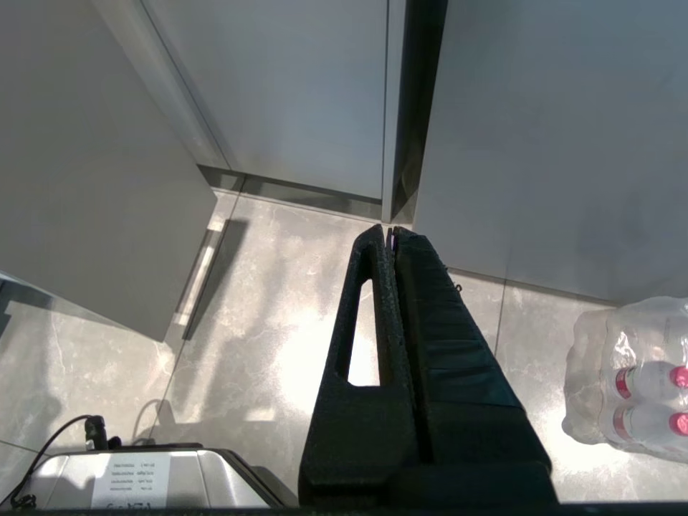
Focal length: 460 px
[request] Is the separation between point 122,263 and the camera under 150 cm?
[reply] Yep.
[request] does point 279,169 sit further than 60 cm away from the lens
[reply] Yep.
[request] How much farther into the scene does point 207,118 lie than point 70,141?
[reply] by 23.2 cm
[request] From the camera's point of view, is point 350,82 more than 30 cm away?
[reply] Yep.
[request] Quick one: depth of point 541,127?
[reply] The depth is 47.6 cm.
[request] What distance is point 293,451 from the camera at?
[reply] Its depth is about 80.7 cm.
